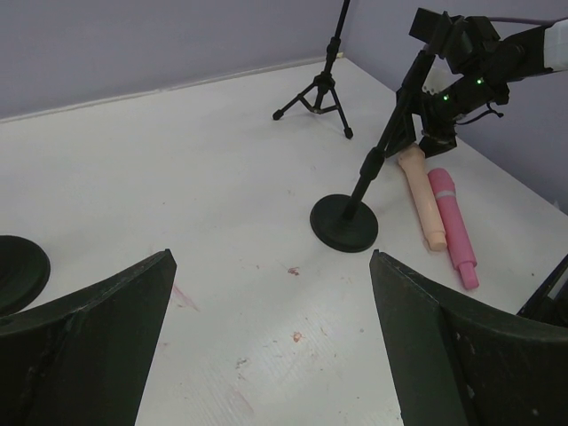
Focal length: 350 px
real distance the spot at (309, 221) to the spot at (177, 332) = 253 mm.
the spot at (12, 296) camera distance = 376 mm.
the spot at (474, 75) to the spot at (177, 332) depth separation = 105 mm.
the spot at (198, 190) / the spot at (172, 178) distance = 47 mm.
